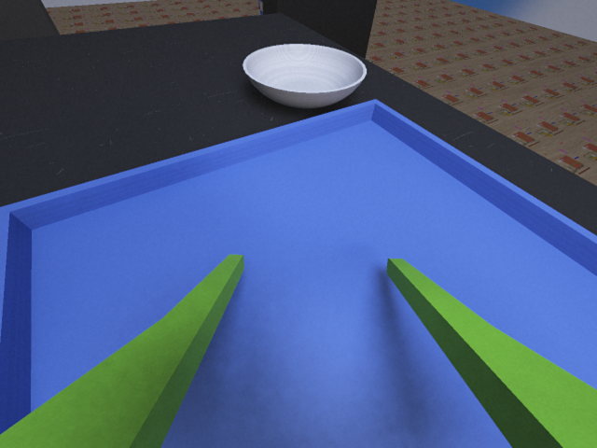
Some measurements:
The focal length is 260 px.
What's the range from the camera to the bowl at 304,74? Roughly 310 mm.
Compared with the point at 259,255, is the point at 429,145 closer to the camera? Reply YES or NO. NO.
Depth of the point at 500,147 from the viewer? Roughly 241 mm.
